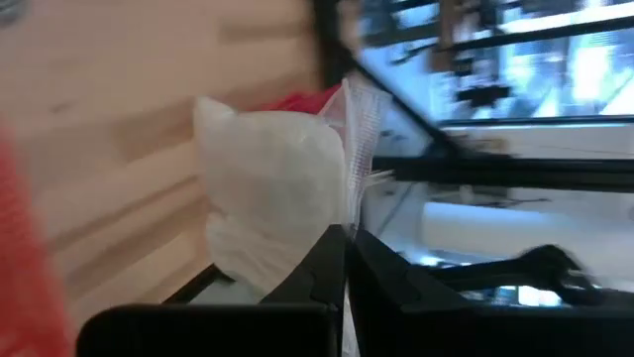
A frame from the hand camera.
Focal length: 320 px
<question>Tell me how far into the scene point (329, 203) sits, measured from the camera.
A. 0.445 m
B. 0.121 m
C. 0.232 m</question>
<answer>B</answer>
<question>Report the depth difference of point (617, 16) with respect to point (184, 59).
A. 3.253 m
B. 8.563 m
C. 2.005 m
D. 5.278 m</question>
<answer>C</answer>
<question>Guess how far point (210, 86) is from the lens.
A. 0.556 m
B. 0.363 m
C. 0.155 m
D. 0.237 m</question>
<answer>B</answer>
